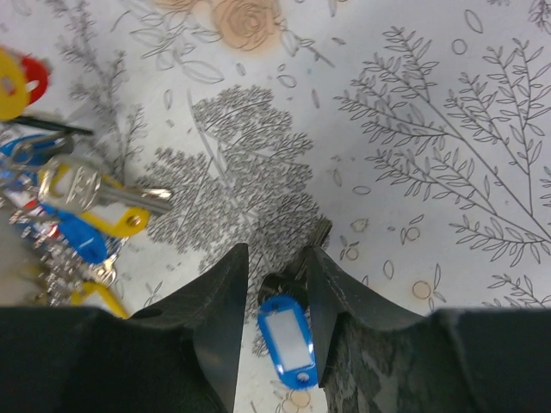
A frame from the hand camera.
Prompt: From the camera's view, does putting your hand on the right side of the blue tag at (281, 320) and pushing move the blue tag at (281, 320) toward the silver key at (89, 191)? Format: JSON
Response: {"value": "yes"}

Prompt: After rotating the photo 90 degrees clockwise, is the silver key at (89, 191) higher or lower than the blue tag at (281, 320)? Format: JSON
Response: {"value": "higher"}

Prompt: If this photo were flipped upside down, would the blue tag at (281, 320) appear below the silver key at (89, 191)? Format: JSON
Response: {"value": "no"}

